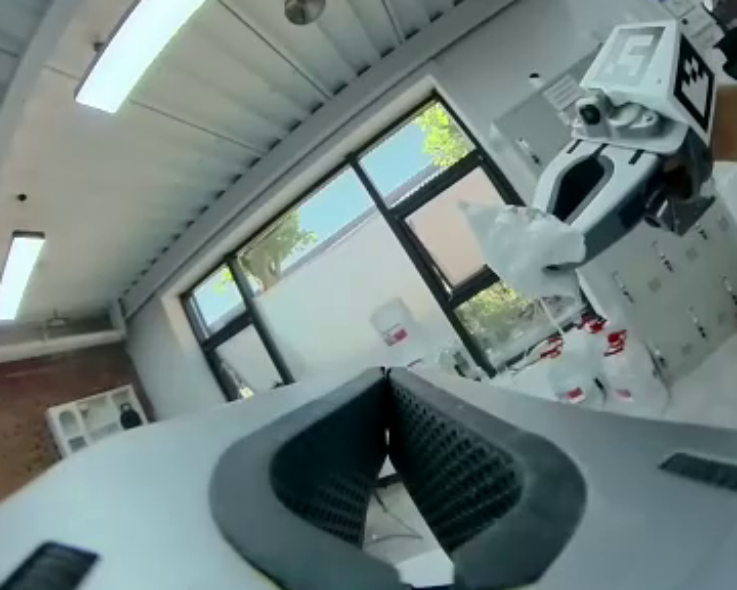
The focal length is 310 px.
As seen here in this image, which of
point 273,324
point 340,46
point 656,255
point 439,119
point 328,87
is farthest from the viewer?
point 273,324

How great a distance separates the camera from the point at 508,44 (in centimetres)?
214.2

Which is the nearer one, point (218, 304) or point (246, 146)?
point (246, 146)

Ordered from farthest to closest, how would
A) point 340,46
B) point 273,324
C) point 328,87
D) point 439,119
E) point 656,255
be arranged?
point 273,324
point 439,119
point 328,87
point 340,46
point 656,255

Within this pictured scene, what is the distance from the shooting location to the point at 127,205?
97.41 inches

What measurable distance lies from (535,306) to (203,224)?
373.5 centimetres

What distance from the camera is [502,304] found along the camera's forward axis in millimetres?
2942

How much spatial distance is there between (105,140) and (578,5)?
14.629 feet

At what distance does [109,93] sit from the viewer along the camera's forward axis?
1042mm

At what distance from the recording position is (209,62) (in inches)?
62.54

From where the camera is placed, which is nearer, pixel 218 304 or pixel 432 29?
pixel 432 29

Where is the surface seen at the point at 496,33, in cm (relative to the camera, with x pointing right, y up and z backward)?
(126.4, 247.8, -214.9)

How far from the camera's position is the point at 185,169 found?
8.164 feet

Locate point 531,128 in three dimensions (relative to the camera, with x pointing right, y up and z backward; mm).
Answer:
(1162, 1130, -1783)

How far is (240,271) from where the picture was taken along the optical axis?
12.700ft

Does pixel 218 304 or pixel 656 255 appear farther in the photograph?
pixel 218 304

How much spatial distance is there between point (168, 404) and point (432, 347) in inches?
157.29

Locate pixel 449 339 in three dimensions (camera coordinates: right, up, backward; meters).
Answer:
(0.827, -0.471, -3.190)

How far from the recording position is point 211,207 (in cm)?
327.7

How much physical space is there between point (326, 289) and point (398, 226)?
111.1cm

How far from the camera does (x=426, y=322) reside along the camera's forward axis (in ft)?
10.642

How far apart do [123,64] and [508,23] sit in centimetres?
323.4

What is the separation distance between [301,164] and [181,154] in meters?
1.179
